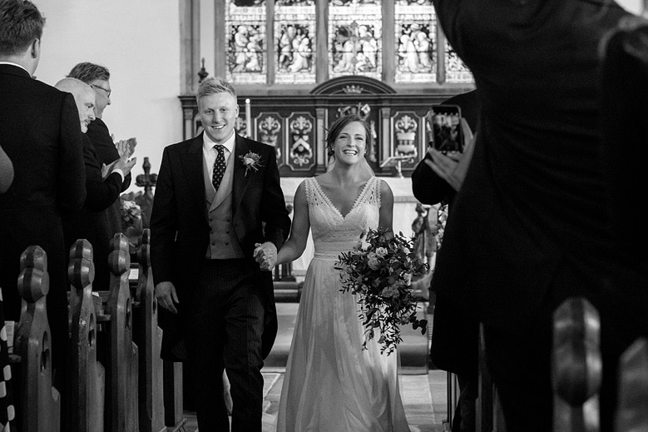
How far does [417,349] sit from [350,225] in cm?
396

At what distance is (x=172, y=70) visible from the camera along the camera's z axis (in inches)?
549

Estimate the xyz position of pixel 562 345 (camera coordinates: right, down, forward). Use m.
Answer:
(0.37, 0.20, 1.73)

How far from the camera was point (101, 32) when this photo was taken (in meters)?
14.0

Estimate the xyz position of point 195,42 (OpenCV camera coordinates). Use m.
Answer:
(-1.59, -2.16, 14.07)

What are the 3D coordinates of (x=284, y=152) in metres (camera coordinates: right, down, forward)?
(-0.48, -0.76, 13.55)

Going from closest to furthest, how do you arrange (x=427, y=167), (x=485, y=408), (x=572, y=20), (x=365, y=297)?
(x=572, y=20), (x=485, y=408), (x=427, y=167), (x=365, y=297)

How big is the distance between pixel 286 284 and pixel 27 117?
746cm

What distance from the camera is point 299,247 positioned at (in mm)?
5199

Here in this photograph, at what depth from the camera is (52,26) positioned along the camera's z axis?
13969 millimetres

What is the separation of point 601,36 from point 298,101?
11258mm

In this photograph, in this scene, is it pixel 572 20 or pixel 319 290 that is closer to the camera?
pixel 572 20

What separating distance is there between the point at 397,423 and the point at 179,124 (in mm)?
9225

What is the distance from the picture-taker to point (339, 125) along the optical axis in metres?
5.23

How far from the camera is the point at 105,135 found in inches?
237

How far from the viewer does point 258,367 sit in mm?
4921

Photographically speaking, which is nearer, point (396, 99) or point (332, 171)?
point (332, 171)

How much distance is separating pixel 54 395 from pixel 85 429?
0.61 meters

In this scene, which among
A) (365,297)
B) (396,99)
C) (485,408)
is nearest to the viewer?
(485,408)

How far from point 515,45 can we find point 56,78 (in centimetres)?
1221

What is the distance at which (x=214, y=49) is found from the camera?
14118 mm

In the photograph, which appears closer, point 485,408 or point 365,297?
point 485,408

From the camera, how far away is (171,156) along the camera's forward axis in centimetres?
508
